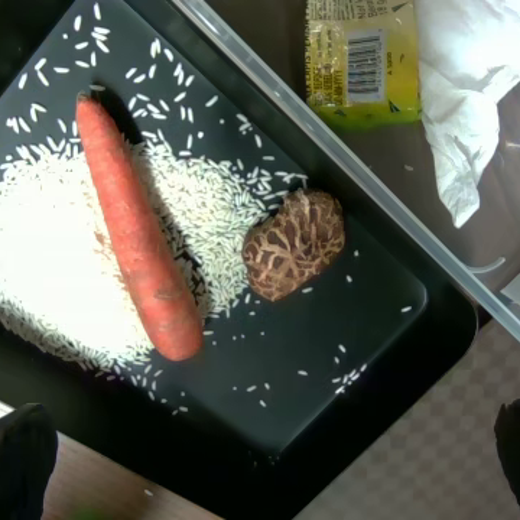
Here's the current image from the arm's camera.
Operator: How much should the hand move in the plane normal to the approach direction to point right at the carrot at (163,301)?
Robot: Move 5.5 centimeters left and 4.7 centimeters down.
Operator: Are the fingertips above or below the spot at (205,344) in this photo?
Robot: The fingertips appear below the spot at (205,344) in the photo.
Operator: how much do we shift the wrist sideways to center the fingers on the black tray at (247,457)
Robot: I'd say 1.9 centimeters left.
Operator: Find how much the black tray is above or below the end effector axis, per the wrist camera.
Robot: Shift 18.0 centimeters down to line up.
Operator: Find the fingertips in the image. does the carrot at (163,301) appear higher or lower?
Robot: The carrot at (163,301) is higher in the image.
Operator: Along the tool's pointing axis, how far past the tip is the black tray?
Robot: The black tray is 15.0 centimeters ahead.
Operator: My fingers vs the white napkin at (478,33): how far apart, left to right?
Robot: Approximately 9.4 centimeters right.
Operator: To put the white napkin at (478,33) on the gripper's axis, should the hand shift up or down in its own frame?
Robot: Move the gripper up.
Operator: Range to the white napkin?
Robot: Around 21.8 centimeters.
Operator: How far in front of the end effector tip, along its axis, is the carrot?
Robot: 12.7 centimeters or so.
